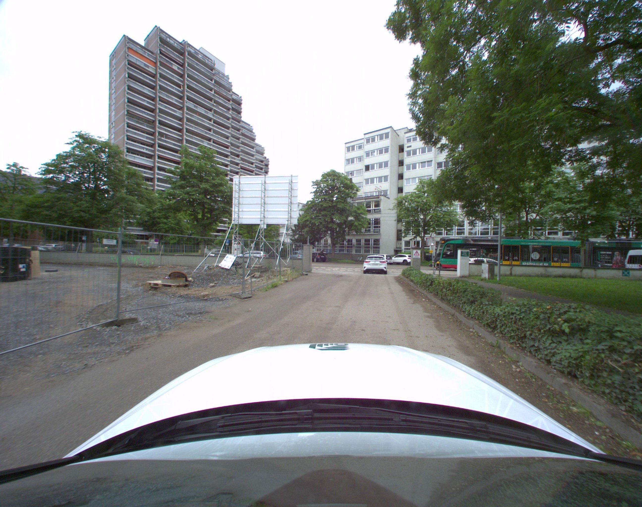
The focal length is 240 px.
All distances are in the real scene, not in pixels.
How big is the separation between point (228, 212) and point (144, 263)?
7874 mm

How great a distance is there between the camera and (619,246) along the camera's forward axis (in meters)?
21.8

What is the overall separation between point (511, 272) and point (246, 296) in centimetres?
1618

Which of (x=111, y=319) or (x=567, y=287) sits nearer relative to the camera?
(x=111, y=319)

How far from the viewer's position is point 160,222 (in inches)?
1591

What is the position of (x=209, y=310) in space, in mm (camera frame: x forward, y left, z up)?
(6255, 3016, -1510)

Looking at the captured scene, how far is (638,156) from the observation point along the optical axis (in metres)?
4.58

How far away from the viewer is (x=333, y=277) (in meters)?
14.3

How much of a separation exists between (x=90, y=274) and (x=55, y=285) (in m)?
4.54

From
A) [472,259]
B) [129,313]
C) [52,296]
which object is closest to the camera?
[129,313]

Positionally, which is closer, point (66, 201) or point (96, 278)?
point (96, 278)

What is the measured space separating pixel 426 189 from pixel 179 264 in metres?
18.9

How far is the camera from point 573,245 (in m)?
22.2

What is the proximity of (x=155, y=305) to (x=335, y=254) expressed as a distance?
40446 mm

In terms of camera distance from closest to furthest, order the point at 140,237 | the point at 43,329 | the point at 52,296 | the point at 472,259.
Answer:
1. the point at 43,329
2. the point at 52,296
3. the point at 472,259
4. the point at 140,237

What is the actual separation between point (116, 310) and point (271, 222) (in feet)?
39.1

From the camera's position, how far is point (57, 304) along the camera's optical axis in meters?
6.53

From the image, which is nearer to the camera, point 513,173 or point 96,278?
point 513,173

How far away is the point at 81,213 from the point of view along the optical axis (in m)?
26.2

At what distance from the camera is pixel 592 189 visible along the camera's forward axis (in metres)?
8.91

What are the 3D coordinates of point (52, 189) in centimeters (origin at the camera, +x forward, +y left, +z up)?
(2483, 2825, 637)

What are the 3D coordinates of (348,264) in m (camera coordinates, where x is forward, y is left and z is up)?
(30.76, -2.94, -1.54)

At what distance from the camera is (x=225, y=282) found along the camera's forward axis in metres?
10.6
